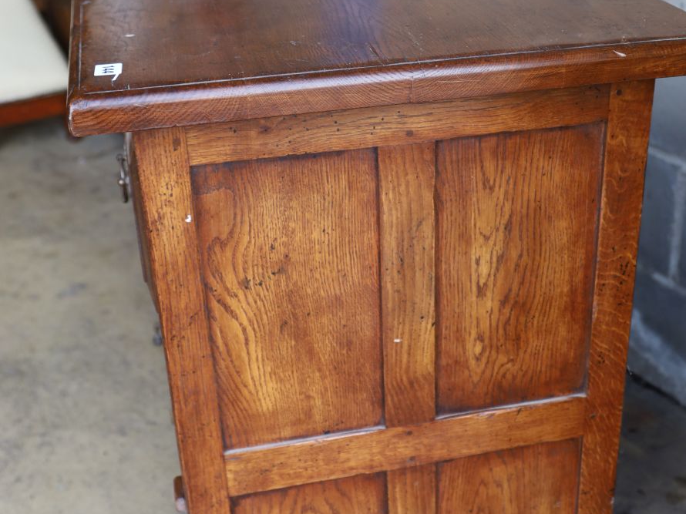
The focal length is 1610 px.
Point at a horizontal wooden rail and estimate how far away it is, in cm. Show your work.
Position in the image: (395, 124)
Edges: (187, 145), (606, 103)
Size in pixels = sqrt((606 - 187)**2 + (145 - 103)**2) = 421 px
Actual size ~ 44.1 cm
Depth = focal length * actual size / size in pixels = 1610 * 44.1 / 421 = 168.6 cm
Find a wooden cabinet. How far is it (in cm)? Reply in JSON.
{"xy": [376, 265], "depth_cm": 176.4}
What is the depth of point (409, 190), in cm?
172.8
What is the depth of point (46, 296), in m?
3.15
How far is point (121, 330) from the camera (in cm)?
300.1
